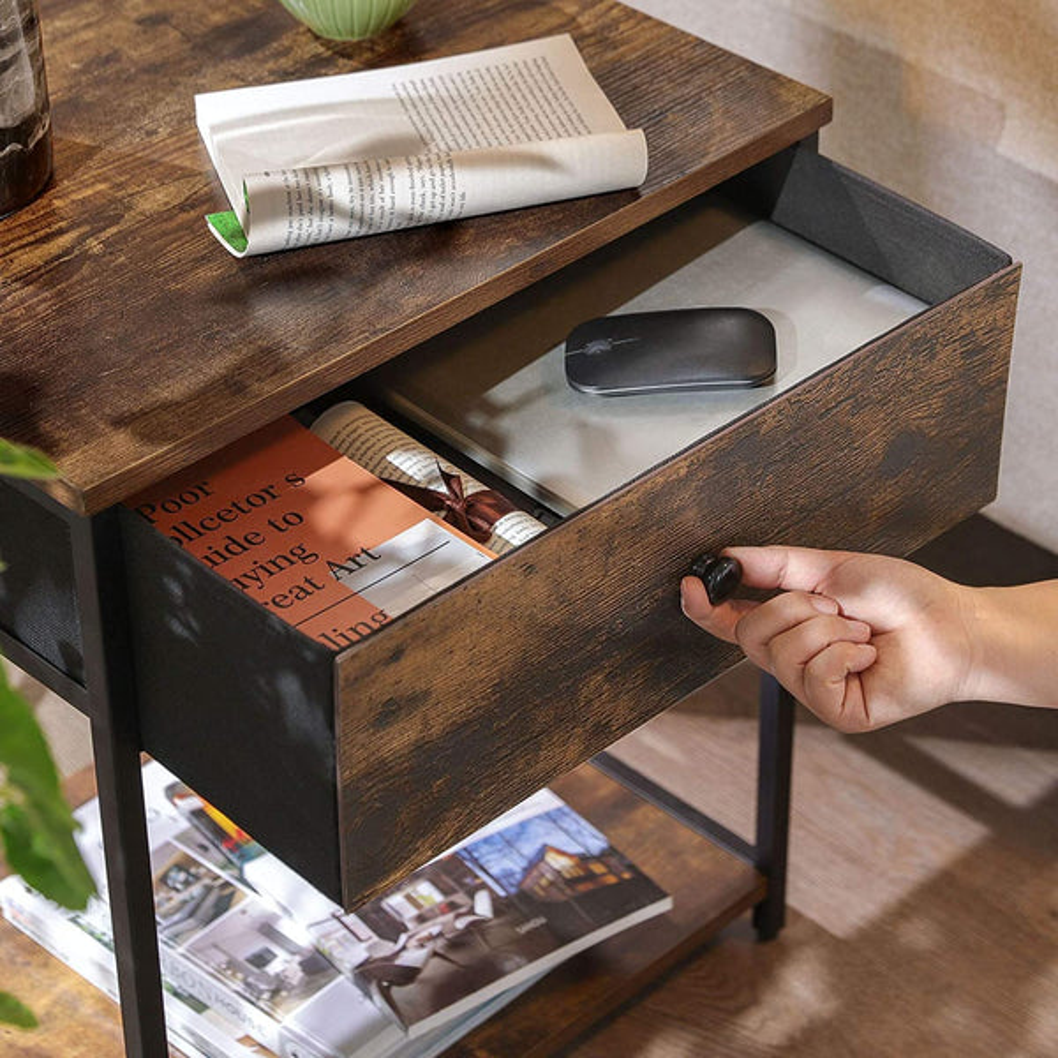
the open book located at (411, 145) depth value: 1.44 metres
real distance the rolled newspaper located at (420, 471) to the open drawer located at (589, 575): 0.13 metres
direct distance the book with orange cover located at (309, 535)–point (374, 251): 0.16 metres
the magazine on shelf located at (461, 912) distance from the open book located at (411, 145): 0.48 metres
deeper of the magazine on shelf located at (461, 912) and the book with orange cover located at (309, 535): the magazine on shelf
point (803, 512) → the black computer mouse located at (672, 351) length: 0.10 metres
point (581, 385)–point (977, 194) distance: 0.39 metres
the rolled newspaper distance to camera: 1.35 metres
